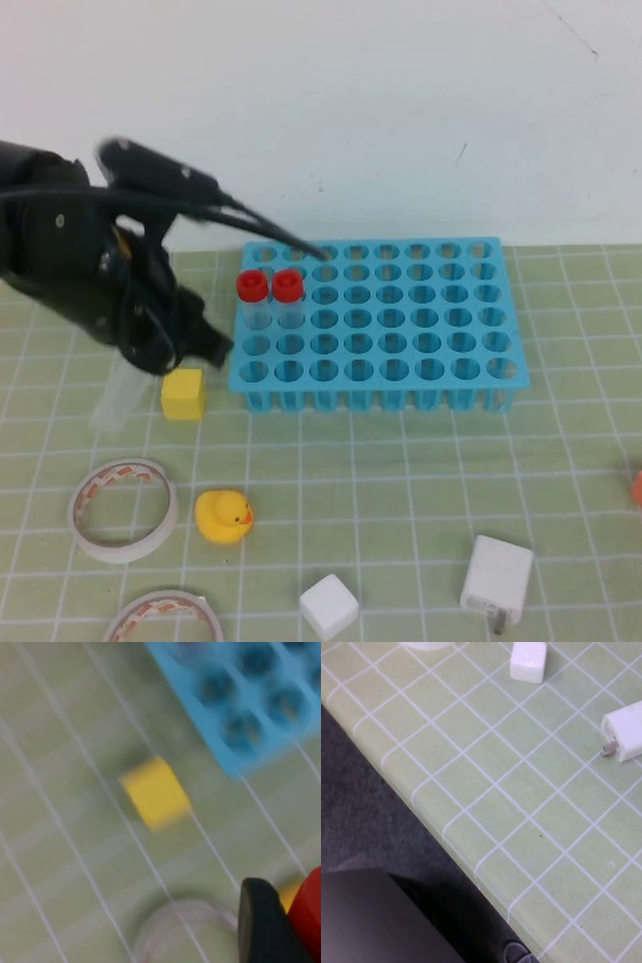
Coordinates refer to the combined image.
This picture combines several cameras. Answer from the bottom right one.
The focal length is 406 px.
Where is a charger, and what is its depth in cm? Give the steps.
Pixel: (638, 729)
Edges: (623, 707), (641, 753)
Apparent span = sqrt((641 - 623)**2 + (753 - 707)**2) = 49 px
Physical span ~ 4.8 cm
Depth = focal length * physical span / apparent span = 406 * 4.8 / 49 = 39.8 cm
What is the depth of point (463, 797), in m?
0.39
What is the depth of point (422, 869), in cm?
103.9
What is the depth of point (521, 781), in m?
0.40
